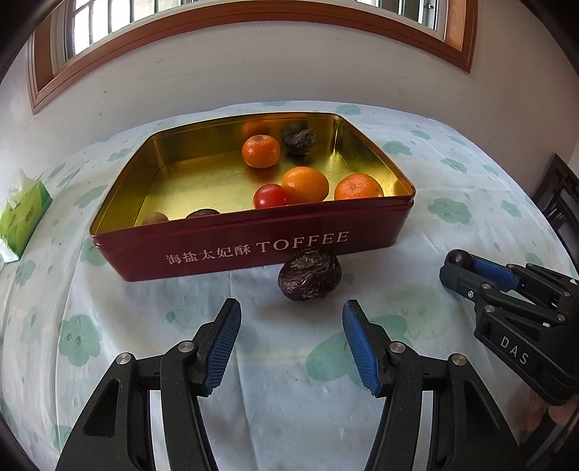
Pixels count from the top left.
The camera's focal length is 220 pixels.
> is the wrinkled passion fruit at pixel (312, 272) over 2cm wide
Yes.
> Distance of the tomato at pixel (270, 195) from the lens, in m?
Close to 0.162m.
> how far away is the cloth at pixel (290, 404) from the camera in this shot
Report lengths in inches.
The depth is 3.8in.
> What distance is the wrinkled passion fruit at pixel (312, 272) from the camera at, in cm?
It's roughly 12.0cm from the lens.
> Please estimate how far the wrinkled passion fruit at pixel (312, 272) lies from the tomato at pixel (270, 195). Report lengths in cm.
About 7.2cm, straight-line.
